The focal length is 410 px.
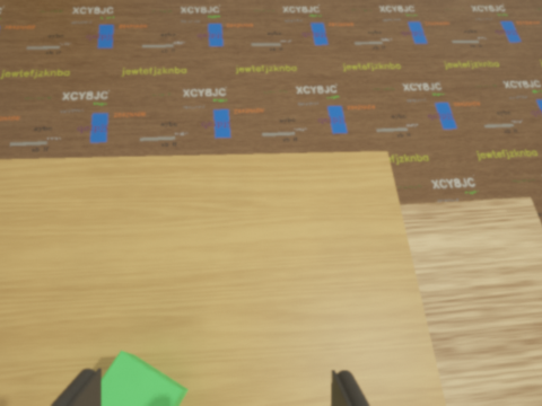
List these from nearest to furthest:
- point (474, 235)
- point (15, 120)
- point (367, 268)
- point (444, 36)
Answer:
point (367, 268), point (474, 235), point (15, 120), point (444, 36)

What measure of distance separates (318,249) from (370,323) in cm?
8.4

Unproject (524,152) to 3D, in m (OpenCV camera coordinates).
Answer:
(0.786, -0.156, 1.292)

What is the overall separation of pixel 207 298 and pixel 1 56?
4.181 ft

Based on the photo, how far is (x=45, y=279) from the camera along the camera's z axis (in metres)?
0.369

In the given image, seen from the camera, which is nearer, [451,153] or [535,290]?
[535,290]

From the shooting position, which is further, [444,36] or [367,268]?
[444,36]

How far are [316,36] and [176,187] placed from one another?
1157mm

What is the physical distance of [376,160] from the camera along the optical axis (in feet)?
1.512

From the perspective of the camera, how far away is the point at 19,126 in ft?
3.740

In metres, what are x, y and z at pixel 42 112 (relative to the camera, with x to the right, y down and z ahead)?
(-0.670, -0.266, 1.167)

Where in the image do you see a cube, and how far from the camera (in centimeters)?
(139, 385), 29.3 centimeters

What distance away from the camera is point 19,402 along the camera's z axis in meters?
0.327

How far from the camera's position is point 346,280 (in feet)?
1.313

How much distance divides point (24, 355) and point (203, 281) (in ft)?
0.538

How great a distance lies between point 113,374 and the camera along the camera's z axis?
29.3 cm

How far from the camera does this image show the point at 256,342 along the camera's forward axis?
367mm

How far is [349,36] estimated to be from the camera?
1419 millimetres
